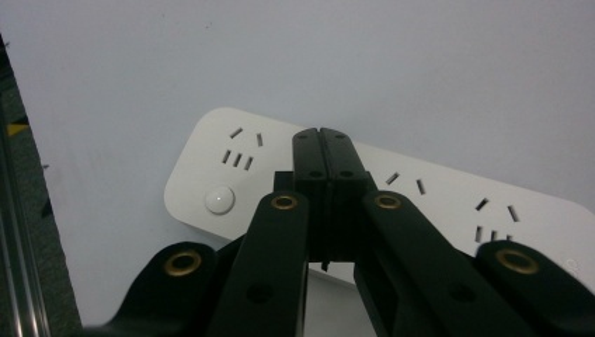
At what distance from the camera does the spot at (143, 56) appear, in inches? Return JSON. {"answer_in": 9}
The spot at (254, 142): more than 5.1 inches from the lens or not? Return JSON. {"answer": true}
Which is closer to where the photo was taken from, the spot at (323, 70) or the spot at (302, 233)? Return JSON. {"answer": "spot at (302, 233)"}
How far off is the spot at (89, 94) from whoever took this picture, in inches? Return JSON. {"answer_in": 9}
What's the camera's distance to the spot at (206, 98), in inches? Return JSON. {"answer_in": 8}
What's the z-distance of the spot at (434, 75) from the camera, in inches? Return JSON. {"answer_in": 8}
